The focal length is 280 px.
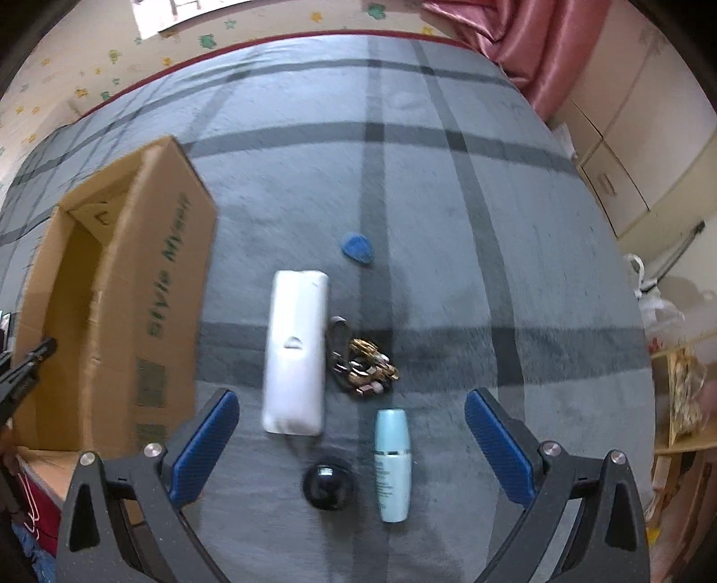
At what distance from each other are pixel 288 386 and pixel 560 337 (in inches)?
9.92

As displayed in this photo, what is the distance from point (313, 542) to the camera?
6.23 inches

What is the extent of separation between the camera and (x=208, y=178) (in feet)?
0.956

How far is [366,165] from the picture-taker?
291 mm

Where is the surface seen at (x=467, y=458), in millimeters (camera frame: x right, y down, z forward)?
(89, 116, 183)

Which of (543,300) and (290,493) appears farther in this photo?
(543,300)

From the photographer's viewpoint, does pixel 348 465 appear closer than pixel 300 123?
Yes

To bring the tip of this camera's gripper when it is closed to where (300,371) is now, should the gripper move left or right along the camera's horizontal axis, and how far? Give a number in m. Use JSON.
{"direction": "left", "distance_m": 0.041}

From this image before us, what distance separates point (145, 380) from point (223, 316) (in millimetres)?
99

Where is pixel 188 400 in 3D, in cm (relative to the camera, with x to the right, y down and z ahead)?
(-13.6, 7.3, 18.9)

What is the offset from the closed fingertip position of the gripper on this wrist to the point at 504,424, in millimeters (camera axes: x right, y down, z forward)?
(51, 3, -49)

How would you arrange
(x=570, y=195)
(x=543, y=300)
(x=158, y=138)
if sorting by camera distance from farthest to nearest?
(x=570, y=195), (x=543, y=300), (x=158, y=138)

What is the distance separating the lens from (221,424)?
9.0 cm

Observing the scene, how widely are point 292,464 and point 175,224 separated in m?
0.213

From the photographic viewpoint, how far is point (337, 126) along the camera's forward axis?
1.057 feet

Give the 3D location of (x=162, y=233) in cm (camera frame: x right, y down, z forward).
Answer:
(-14.6, -5.9, 16.8)

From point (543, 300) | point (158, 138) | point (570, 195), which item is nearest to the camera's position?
point (158, 138)

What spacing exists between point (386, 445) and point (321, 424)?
0.050 metres

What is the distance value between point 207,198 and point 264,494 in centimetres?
27.7

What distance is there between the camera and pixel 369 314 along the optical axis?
0.229 m

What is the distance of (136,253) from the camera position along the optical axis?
0.454ft

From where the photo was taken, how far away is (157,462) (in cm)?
5.7

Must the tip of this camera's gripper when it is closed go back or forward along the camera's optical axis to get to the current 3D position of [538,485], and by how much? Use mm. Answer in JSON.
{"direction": "back", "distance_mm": 76}

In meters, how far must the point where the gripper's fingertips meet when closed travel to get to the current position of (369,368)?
0.086

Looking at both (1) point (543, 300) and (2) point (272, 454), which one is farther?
(1) point (543, 300)

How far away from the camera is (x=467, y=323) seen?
22.3 centimetres

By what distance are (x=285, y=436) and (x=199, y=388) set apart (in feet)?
0.283
